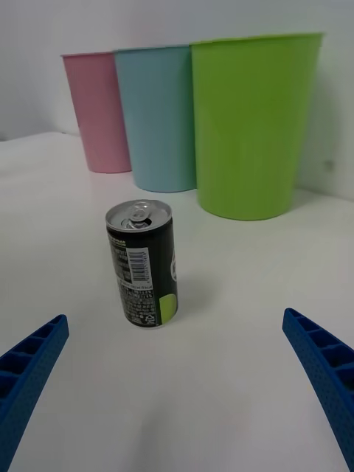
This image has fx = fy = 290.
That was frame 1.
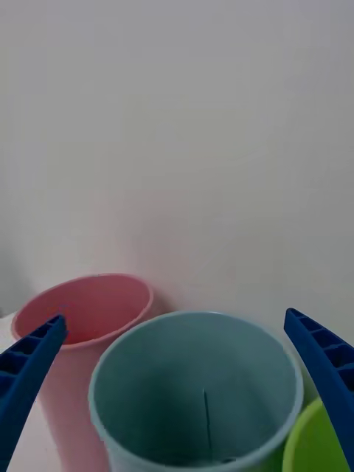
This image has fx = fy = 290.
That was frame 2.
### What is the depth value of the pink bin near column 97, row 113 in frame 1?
21.8 in.

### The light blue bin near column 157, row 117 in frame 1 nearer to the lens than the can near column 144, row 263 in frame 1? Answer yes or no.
no

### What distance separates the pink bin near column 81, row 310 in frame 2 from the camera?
It's about 16.7 in away.

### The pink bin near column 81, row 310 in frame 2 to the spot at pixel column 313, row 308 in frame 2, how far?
Estimated: 12.3 in.

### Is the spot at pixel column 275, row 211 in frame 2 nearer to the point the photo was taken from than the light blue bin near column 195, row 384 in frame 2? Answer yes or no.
yes

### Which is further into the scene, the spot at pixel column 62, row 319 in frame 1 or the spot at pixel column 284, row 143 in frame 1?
Looks like the spot at pixel column 284, row 143 in frame 1.

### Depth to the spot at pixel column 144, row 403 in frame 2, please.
11.6 in.

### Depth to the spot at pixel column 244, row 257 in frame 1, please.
About 13.5 in from the camera.

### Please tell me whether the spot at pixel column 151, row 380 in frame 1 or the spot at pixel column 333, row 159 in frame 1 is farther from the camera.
The spot at pixel column 333, row 159 in frame 1 sits farther back.

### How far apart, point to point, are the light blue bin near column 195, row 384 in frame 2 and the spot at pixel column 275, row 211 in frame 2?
Estimated: 8.0 in.

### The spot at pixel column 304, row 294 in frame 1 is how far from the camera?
It's 11.3 in away.

